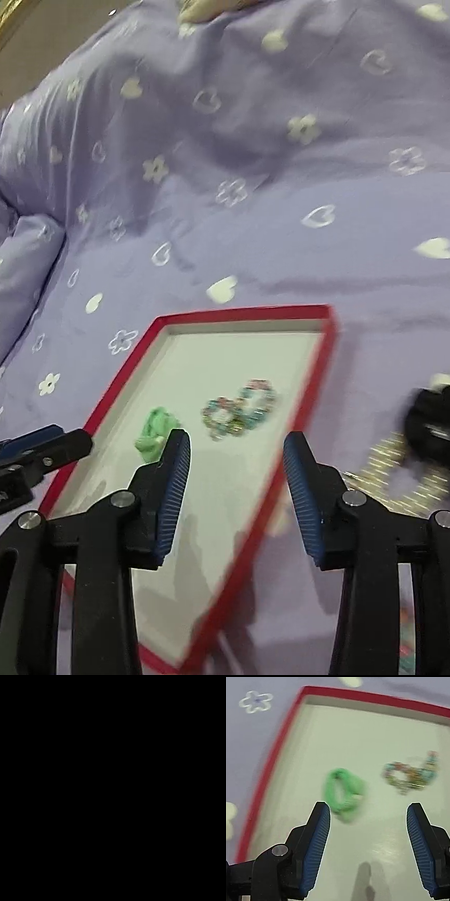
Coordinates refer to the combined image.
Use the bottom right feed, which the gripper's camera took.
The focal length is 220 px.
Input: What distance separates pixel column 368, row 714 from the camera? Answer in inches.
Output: About 10.8 in
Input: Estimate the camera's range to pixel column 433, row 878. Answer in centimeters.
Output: About 7.0 cm
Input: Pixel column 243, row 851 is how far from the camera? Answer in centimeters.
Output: About 17.2 cm
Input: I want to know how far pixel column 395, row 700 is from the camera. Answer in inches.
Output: About 10.2 in
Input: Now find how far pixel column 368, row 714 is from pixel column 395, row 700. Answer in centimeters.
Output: About 3.9 cm
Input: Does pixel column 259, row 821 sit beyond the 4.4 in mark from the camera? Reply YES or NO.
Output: YES
